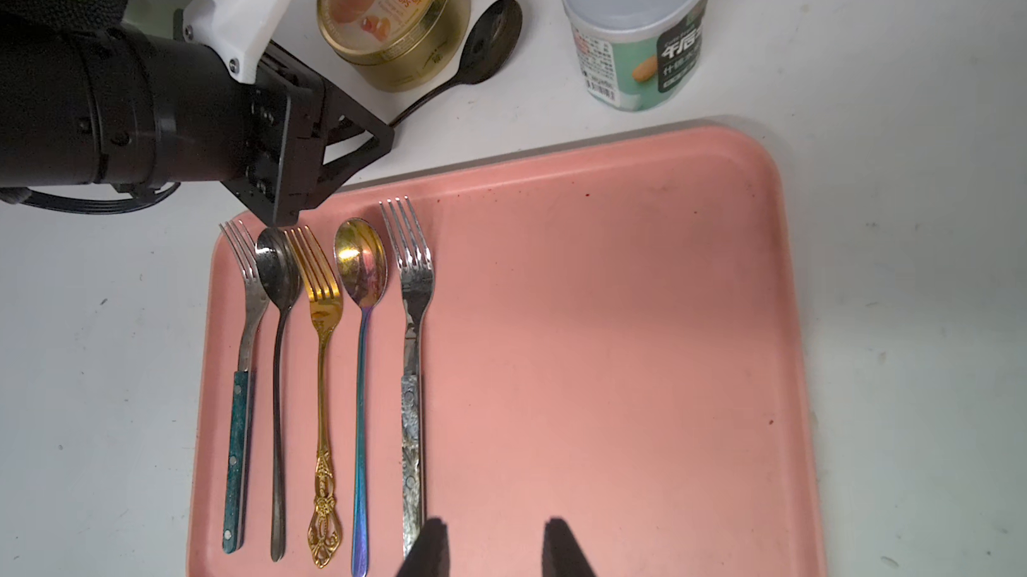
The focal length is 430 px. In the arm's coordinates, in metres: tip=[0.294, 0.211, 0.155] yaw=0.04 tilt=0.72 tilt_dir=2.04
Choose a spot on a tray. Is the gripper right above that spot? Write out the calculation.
Tray: pixel (638, 350)
Going straight down, the gripper lands at: (586, 449)
Error right in the image ~ 0.029 m
Error up in the image ~ 0.049 m
Image right, in the arm's axes = (cos(yaw), sin(yaw)) = (cos(0.04), sin(0.04)) = (0.999, 0.040)
Image up, in the arm's axes = (-sin(yaw), cos(yaw)) = (-0.040, 0.999)
Move = error right * image right + error up * image up = 0.029 * (0.999, 0.040) + 0.049 * (-0.040, 0.999) = (0.027, 0.050) m
Target = tip + move = (0.294, 0.211) + (0.027, 0.050) = (0.321, 0.261) m
Length of the move = sqrt(0.027**2 + 0.050**2) = 0.057 m
Lined up (within 0.02 m)? 0.057 >= 0.02, so no
